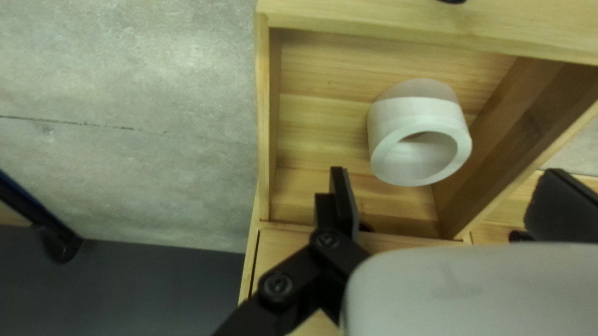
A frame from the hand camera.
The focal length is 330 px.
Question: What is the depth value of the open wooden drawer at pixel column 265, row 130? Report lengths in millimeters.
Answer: 171 mm.

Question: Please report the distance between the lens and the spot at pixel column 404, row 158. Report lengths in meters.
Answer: 0.242 m.

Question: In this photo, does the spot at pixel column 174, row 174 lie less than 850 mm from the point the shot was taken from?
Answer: Yes.

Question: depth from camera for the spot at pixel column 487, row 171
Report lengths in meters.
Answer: 0.220 m.

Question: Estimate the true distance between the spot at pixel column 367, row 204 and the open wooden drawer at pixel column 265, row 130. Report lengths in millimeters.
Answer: 143 mm.

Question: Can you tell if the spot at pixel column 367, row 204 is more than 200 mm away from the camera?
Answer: Yes.

